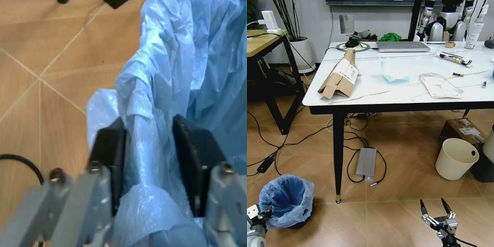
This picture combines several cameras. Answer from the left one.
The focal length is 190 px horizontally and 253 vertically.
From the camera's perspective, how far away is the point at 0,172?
31.1 cm

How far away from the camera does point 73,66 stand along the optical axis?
400 millimetres

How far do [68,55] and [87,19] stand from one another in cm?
9.6

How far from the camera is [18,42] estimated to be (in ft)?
1.385

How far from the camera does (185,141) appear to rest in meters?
0.111

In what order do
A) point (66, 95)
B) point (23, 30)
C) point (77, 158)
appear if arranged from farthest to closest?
1. point (23, 30)
2. point (66, 95)
3. point (77, 158)

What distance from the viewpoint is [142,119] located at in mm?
115

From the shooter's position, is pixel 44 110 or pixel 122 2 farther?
pixel 122 2

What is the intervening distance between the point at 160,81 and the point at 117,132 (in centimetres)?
4.4

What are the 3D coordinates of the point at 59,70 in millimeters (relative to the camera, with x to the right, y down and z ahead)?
(-130, -81, 395)

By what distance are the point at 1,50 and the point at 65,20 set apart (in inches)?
5.67

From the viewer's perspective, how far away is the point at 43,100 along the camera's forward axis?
36.6 cm

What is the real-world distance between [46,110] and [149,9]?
267mm

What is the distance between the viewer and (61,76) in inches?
15.30

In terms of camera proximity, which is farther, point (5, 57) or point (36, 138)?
point (5, 57)

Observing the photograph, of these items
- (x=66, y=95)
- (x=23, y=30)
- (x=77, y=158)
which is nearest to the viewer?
(x=77, y=158)

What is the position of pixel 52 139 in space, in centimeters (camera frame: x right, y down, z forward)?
(-12.3, 2.1, 33.5)

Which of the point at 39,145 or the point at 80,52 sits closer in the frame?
the point at 39,145

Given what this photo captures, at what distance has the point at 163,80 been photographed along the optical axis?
0.445 feet

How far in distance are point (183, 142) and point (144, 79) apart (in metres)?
0.039

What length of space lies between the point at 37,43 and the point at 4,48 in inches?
2.57

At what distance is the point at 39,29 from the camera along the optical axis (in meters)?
0.440

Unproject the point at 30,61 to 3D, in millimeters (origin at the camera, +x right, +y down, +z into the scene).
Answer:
(-192, -96, 403)
